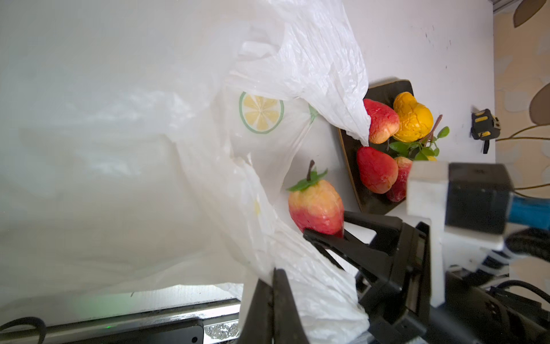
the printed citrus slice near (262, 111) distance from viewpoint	26.5cm
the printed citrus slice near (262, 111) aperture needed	6.1cm
